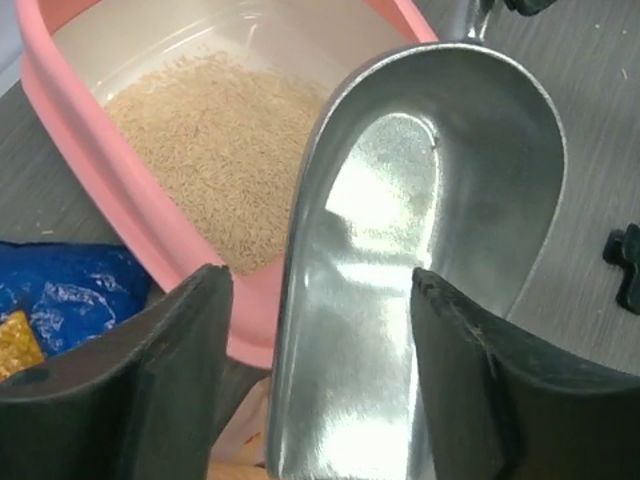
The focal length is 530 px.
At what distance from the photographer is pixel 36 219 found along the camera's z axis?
1.463 feet

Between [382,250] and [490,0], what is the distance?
76 millimetres

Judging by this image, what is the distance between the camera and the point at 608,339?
1.390 feet

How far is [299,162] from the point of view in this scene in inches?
18.52

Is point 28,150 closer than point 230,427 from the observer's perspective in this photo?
No

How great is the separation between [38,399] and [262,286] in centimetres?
27.5

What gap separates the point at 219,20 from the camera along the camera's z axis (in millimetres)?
516

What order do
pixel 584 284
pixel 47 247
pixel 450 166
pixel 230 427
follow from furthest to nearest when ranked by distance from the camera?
1. pixel 584 284
2. pixel 47 247
3. pixel 230 427
4. pixel 450 166

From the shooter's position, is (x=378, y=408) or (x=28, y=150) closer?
(x=378, y=408)

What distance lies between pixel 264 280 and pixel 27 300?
177 millimetres

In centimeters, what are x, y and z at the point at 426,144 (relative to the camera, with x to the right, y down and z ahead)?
(3.3, -2.9, 15.9)

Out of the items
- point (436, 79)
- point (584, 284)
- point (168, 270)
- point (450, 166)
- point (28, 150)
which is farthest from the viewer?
point (28, 150)

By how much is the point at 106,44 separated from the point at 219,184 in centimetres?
16.3

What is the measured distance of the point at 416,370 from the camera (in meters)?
0.169

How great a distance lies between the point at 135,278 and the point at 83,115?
0.450ft

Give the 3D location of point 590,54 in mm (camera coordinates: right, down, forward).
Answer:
(287, -198, 537)

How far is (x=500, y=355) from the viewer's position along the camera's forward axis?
83 mm

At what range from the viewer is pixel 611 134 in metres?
0.499

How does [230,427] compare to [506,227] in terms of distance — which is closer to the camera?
[506,227]

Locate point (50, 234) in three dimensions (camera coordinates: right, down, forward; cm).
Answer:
(-22.6, -0.5, 44.1)

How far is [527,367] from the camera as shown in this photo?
0.076 metres

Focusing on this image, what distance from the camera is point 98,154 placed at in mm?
338

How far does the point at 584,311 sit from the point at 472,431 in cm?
39.6
